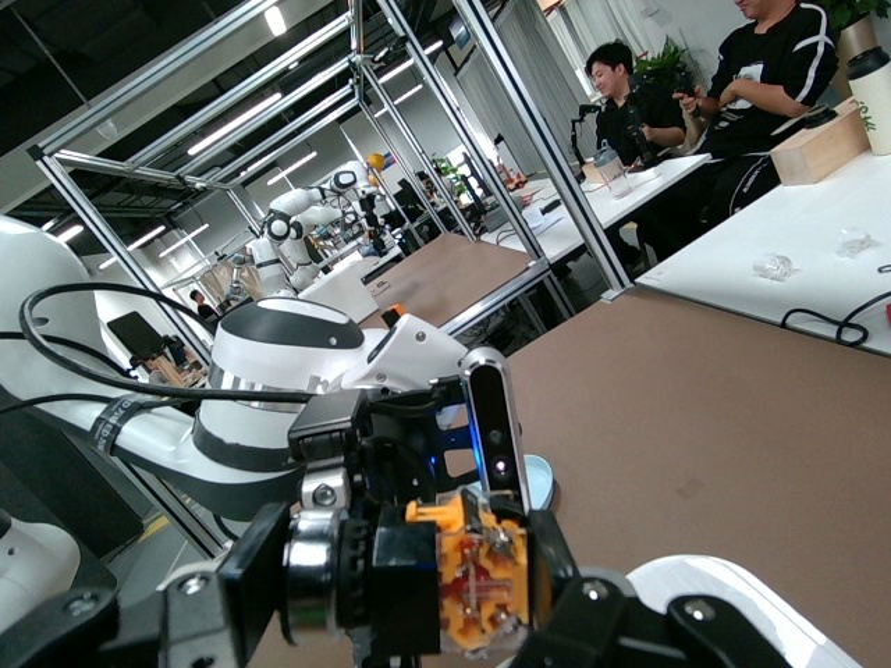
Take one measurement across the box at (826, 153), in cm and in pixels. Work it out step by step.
Physical span: about 10.6 cm
Edge pixels: (811, 130), (837, 169)
Span in the image = sqrt((837 - 811)^2 + (169 - 130)^2) = 47 px
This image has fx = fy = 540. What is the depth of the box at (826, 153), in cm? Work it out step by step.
Distance = focal length * physical span / span in the image = 540 * 10.6 / 47 = 121.8 cm
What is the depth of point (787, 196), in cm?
120.7
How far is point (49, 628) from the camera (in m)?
0.098
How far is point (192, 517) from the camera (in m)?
1.266
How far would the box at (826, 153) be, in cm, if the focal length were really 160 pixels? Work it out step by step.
Distance = focal length * physical span / span in the image = 160 * 10.6 / 47 = 36.1 cm
